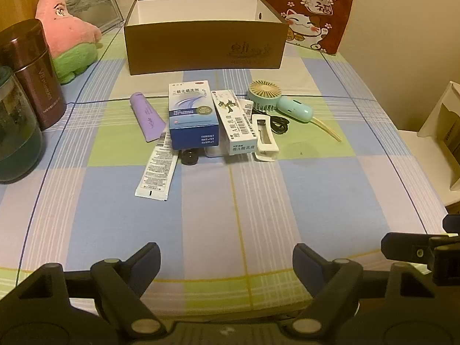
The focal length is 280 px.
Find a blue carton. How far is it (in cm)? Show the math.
Location: (194, 125)
Edge pixels: (169, 117), (216, 112)
Apparent span = sqrt((216 - 169)^2 + (117 - 112)^2) = 47 px
Actual span: about 6.4 cm
Distance = focal length * actual span / apparent span = 280 * 6.4 / 47 = 38.1 cm
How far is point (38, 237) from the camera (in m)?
0.302
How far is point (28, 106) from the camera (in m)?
0.330
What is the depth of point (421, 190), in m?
0.409
